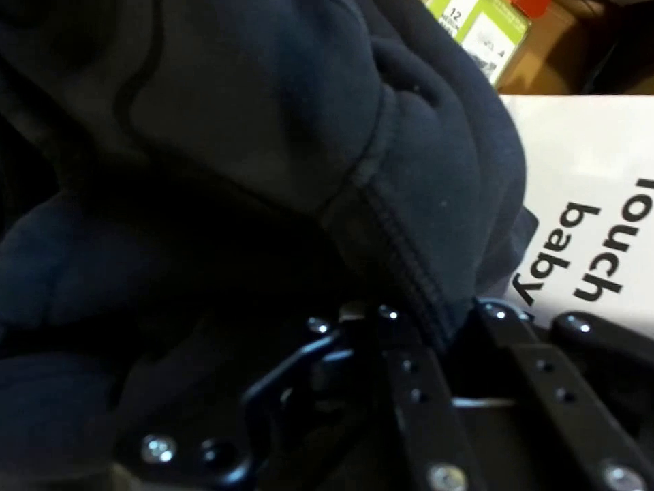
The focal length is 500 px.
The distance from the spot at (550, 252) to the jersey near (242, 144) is 234 millimeters.
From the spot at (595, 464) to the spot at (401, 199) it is 71 millimeters.
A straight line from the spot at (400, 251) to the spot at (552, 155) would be 252 millimeters long.
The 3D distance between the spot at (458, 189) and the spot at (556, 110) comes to 263 millimeters.
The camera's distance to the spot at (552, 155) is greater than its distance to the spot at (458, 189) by 201 millimeters.
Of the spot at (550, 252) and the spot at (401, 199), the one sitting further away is the spot at (550, 252).
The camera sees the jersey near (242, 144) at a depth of 131 millimeters.
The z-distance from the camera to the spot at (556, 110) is 349 millimeters.
